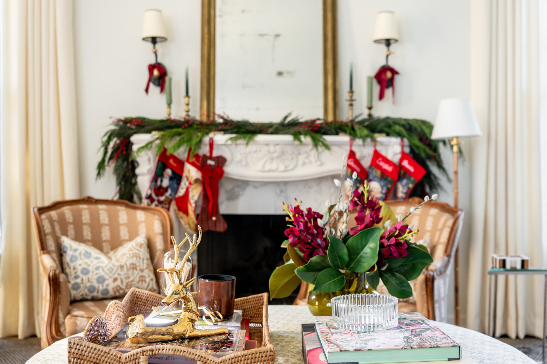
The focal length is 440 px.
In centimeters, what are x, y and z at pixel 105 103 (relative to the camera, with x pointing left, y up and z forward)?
(111, 51, 287)

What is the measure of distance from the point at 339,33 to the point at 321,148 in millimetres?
863

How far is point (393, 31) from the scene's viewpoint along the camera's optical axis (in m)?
2.80

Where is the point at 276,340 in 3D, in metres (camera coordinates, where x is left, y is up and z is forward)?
(-0.01, -0.43, 1.19)

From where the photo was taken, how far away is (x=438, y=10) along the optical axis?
2.96 metres

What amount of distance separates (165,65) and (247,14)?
0.63 metres

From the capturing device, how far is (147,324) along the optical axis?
0.94 meters

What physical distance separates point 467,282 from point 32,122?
2.96 metres

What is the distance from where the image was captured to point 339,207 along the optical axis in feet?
3.51

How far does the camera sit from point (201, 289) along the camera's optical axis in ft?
3.75

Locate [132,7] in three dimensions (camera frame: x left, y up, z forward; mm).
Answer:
(928, 1152, 2877)

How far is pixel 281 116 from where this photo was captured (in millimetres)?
2859

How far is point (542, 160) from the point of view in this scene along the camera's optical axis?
2.78 m

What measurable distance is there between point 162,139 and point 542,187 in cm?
237

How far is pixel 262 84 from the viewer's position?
286cm

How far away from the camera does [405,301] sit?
2.15m

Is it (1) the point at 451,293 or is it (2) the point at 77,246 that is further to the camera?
(1) the point at 451,293

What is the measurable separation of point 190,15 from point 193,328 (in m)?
2.42

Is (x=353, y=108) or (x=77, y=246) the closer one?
(x=77, y=246)

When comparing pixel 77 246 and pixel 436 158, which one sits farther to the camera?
pixel 436 158

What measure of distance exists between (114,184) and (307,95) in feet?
4.57
